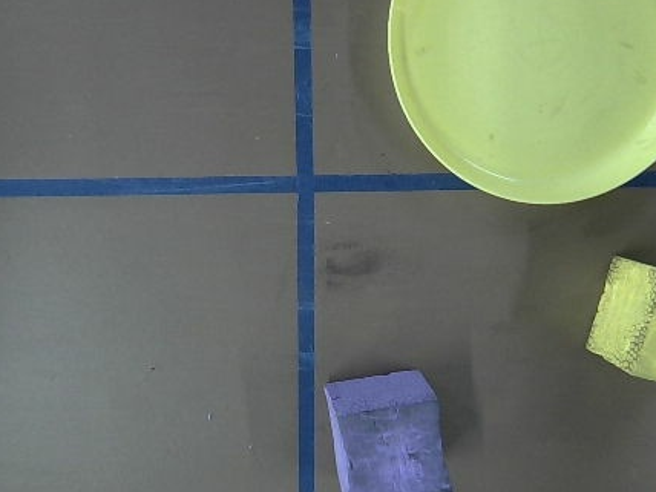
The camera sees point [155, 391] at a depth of 41.9 cm.
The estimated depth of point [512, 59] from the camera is 41.1 cm.
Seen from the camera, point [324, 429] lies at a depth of 43.0 cm.
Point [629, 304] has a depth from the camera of 40.0 cm.
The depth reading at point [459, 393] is 43.4 cm.
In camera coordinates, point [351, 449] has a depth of 37.1 cm.
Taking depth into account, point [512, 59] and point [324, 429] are 24.5 cm apart.
